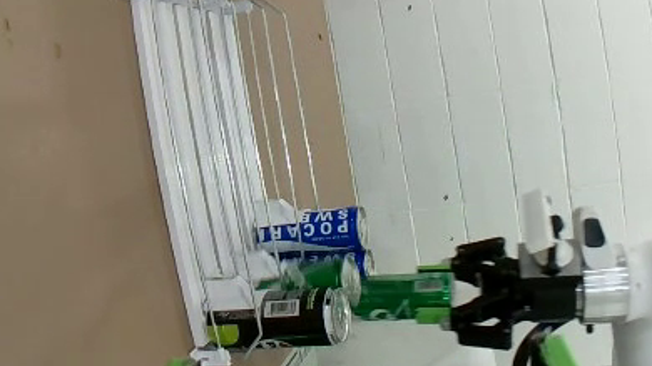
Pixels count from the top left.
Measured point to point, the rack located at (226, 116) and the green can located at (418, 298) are 30.2 centimetres apart.
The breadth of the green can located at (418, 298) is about 4.7 centimetres.
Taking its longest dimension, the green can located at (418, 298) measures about 9.7 centimetres.
